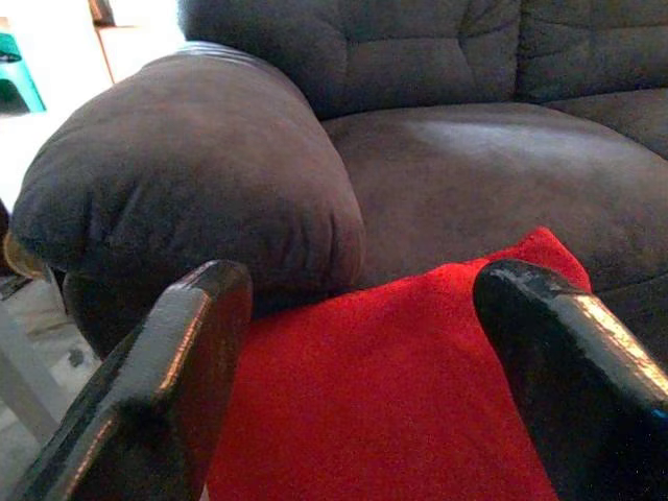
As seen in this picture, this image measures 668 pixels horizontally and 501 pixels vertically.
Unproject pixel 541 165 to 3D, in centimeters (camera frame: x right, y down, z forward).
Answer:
(25.2, -9.9, 51.9)

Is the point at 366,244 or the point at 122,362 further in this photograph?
the point at 366,244

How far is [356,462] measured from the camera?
0.960 feet

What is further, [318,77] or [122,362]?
[318,77]

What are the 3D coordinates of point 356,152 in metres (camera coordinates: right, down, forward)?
(0.028, -0.130, 0.592)

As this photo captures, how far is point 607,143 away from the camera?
23.18 inches

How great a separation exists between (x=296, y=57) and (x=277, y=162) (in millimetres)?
493

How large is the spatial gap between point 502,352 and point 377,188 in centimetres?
41.7

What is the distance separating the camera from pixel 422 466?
29.0 centimetres

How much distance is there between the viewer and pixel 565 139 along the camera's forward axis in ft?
1.94

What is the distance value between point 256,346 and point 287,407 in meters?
0.05

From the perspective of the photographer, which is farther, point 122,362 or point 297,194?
point 297,194

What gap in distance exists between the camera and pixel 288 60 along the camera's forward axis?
73.4cm

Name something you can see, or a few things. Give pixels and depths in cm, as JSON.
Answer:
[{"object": "pillow", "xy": [397, 385], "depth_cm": 30.2}]

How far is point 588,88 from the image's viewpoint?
880 millimetres

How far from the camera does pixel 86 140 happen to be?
29.9cm

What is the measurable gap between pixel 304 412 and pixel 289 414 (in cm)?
1.1

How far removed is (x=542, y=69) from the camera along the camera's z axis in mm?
872
